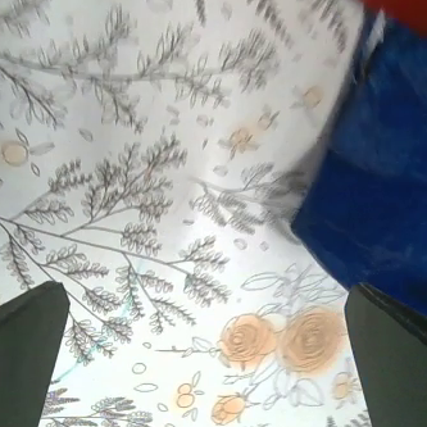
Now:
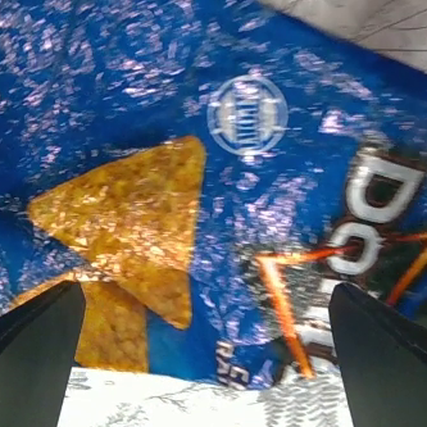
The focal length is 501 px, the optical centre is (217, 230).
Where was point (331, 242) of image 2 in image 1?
hidden
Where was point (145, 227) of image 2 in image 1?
moved
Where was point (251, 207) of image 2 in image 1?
moved
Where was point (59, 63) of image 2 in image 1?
moved
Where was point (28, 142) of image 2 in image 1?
moved
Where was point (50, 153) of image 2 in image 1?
moved
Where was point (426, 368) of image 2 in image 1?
on the gripper
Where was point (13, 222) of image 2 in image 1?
moved
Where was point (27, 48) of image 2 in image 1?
moved
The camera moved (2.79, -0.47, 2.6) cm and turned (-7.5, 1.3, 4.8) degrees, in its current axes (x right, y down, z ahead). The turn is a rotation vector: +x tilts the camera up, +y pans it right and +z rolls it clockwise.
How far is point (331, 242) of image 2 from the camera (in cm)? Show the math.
Match in image 1: hidden, so can't triangulate
Estimated depth ≈ 20.7 cm
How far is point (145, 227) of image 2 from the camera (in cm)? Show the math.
Match in image 1: it moved, so can't triangulate
Estimated depth ≈ 18.5 cm
